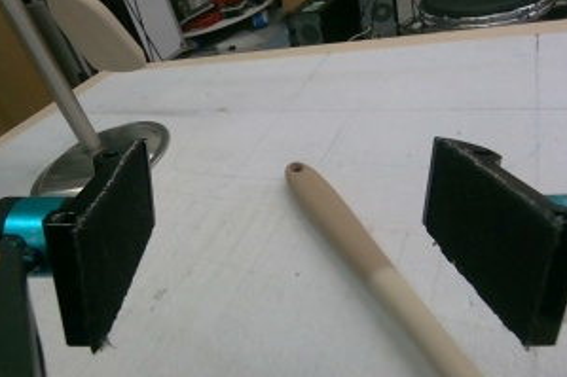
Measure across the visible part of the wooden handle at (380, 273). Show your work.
Actual span ≈ 1.5 cm
Edge pixels: (366, 285), (391, 265)
Span in pixels = √((391 - 366)² + (285 - 265)²) = 32 px
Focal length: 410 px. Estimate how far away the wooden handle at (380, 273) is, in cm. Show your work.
Distance from the camera = focal length × actual span / span in pixels = 410 × 1.5 / 32 = 19.2 cm
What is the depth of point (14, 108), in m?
1.981
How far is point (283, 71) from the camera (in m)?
0.472
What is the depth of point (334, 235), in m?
0.224
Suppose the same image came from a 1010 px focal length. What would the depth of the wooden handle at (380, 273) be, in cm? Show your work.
Distance from the camera = focal length × actual span / span in pixels = 1010 × 1.5 / 32 = 47.3 cm
